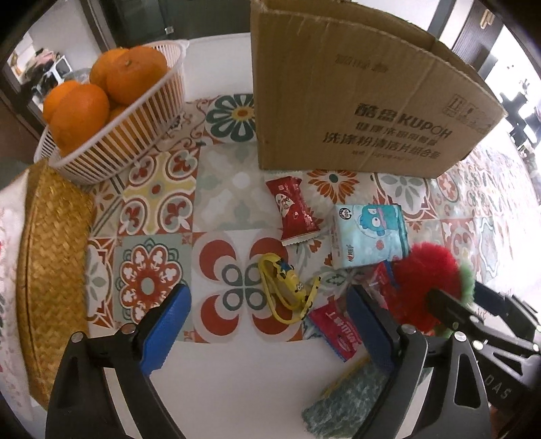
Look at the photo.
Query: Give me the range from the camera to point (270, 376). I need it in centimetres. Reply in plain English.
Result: Estimated at 14.6 centimetres.
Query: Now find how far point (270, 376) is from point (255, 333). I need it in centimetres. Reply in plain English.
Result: It comes to 4.2 centimetres.
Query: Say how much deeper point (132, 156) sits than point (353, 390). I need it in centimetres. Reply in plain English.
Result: By about 7.2 centimetres.
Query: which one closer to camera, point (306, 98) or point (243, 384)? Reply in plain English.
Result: Point (306, 98) sits closer.
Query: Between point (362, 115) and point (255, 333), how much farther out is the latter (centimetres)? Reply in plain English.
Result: Depth difference is 3.7 centimetres.
